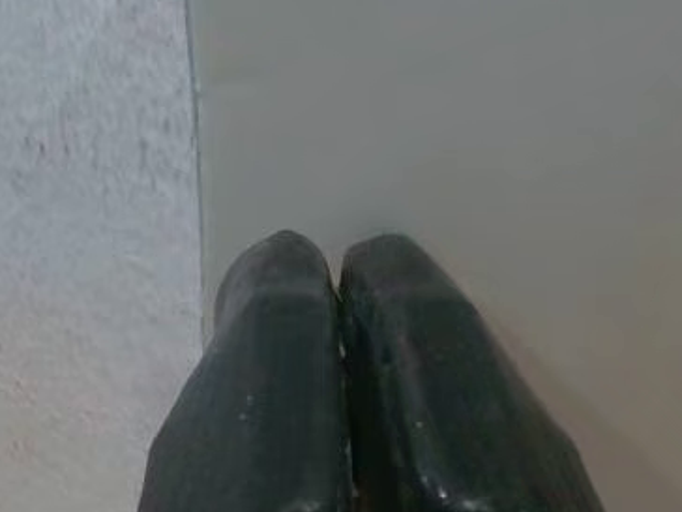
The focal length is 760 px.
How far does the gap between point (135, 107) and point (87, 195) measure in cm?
2.3

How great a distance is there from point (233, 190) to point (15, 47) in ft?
0.189

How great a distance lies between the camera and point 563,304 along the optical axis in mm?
106

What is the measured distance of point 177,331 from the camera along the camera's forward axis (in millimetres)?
147

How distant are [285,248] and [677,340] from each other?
0.052 meters

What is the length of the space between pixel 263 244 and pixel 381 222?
0.097 feet

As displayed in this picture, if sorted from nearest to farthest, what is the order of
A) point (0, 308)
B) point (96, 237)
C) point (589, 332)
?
1. point (589, 332)
2. point (96, 237)
3. point (0, 308)

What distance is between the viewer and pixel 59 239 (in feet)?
0.520

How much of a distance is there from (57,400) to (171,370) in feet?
0.155

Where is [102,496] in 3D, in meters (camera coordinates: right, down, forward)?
(-0.059, 0.059, 0.187)

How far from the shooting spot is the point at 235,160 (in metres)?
0.131

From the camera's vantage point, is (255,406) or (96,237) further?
(96,237)

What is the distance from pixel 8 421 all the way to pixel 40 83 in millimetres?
100

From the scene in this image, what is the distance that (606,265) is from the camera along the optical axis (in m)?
0.102

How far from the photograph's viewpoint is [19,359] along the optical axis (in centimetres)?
18.6

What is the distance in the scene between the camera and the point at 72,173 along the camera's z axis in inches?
5.85

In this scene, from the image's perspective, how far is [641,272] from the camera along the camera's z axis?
0.329 ft

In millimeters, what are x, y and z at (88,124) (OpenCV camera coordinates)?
(-48, -25, 141)

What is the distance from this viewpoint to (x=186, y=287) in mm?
141

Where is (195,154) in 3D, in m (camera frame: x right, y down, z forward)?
(-0.026, -0.018, 0.135)

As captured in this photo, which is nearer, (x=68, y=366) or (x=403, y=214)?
(x=403, y=214)

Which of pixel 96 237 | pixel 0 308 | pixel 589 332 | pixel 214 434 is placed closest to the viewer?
pixel 214 434

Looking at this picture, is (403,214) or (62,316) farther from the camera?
(62,316)
